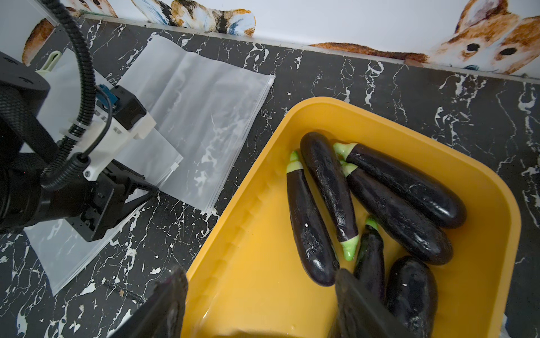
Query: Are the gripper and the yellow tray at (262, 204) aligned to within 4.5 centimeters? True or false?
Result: False
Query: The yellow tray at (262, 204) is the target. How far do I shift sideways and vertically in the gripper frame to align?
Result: 0.2 centimeters to the left; 7.0 centimeters down
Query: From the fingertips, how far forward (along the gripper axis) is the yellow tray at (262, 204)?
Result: About 15.6 centimeters
